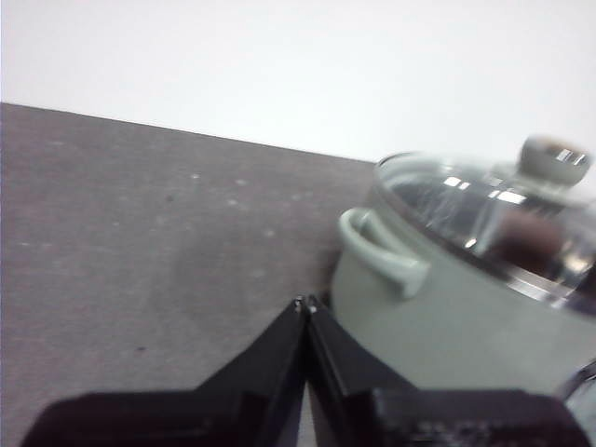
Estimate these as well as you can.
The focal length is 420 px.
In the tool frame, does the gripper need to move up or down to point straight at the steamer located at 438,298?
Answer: Down
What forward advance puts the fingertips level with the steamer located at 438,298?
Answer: About 10.5 centimeters
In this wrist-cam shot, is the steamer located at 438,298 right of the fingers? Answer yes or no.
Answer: Yes
